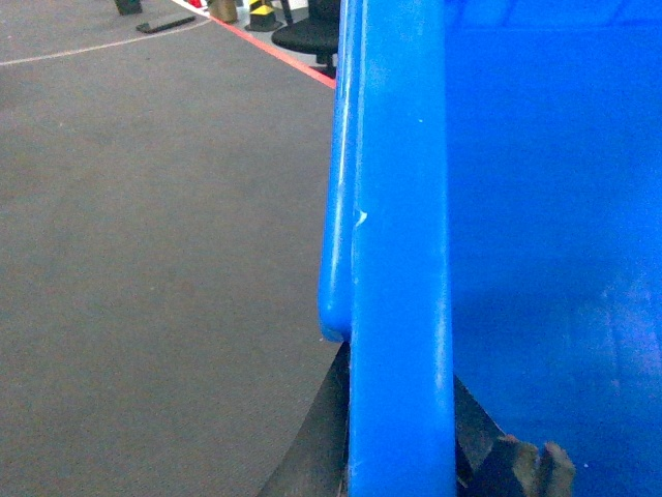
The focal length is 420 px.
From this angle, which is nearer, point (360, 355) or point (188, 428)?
point (360, 355)

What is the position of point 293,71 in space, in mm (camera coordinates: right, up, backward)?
(-109, 418, -940)

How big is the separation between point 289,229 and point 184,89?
57.2 centimetres

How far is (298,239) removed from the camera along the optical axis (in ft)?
1.691

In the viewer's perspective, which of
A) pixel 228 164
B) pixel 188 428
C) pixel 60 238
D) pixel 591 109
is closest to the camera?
pixel 591 109

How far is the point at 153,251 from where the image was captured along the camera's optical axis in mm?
512

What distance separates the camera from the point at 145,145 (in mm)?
733

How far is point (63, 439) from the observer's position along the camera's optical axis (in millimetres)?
334

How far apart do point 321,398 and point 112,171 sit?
2.392ft

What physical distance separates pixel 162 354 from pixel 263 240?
0.184 meters

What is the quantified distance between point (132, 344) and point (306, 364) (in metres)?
0.174

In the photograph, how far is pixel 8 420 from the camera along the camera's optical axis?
34.4 centimetres

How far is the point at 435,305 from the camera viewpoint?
2.57 inches

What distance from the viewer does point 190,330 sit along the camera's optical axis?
0.412 metres

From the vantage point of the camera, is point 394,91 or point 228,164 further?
point 228,164

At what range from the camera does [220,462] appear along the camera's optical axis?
311 mm

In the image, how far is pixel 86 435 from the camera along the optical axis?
33.6cm

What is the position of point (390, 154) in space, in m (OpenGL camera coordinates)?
(0.008, 0.018, -0.072)

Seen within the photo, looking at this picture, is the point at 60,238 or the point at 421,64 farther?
the point at 60,238

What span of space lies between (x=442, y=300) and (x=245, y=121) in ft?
2.563

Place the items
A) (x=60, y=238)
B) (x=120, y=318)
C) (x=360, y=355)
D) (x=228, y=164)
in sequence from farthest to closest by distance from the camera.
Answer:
(x=228, y=164) → (x=60, y=238) → (x=120, y=318) → (x=360, y=355)

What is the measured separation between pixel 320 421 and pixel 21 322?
1.580ft

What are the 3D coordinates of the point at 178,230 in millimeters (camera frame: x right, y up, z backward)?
(-213, 34, -544)
